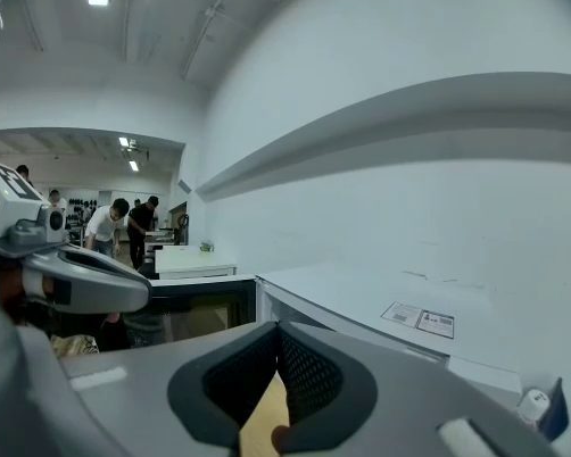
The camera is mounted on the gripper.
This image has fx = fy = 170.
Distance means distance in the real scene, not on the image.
The straight-line distance between the spot at pixel <386, 94> and the spot at pixel <230, 327> is 73.9 cm.
Measured from the camera, the closer of the spot at pixel <378, 335> and the spot at pixel <228, 115> is the spot at pixel <378, 335>.
The direct distance between the spot at pixel <378, 335> and the spot at pixel <228, 115> works out to 181.9 cm.
The distance between the lens and the spot at pixel <230, 327> is 33.7 cm.
The camera sees the spot at pixel <386, 94> at a depth of 39.1 cm.
Of the spot at pixel <231, 205> and the spot at pixel <380, 265>, the one with the larger depth is the spot at pixel <231, 205>.
In the real scene, the spot at pixel <231, 205> and the spot at pixel <256, 222> are separated by 50.5 cm, point to point.
From the lens, the spot at pixel <256, 222> is about 117.2 cm away.
